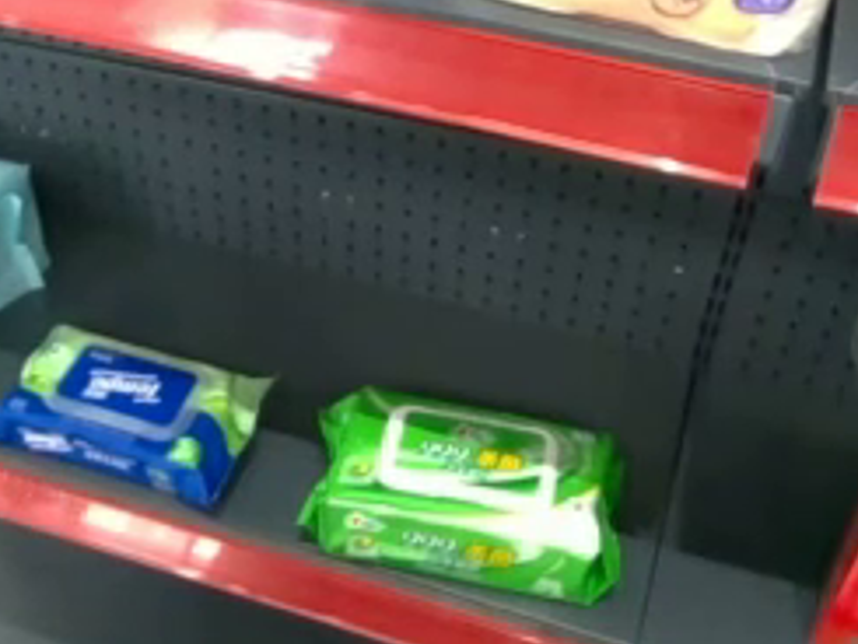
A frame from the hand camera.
Give me the width of the green wipes pack located at (467, 491), please. Answer in a sentence.
The width across the green wipes pack located at (467, 491) works out to 108mm.
I'm curious how long the green wipes pack located at (467, 491) is. Answer in a sentence.
End to end, the green wipes pack located at (467, 491) spans about 177mm.
Where along the depth axis is the small blue pack located at (124, 400), counting from the camera? Answer in a sentence.
The distance between the camera and the small blue pack located at (124, 400) comes out to 766mm.
i need the depth for the green wipes pack located at (467, 491)
Answer in a sentence.
The camera sees the green wipes pack located at (467, 491) at a depth of 694mm.
